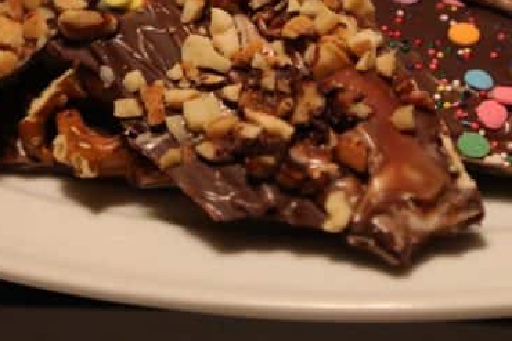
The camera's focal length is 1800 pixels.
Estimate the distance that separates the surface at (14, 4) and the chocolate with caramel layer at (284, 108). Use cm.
About 5.9 cm, straight-line.

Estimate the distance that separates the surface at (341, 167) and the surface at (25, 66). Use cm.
About 6.1 cm, straight-line.

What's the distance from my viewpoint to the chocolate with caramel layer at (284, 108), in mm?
It's 299 mm away.

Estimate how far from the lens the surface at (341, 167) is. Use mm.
That's 297 mm.

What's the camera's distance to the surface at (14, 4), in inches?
The surface at (14, 4) sits about 12.9 in away.

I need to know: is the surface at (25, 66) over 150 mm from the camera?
yes

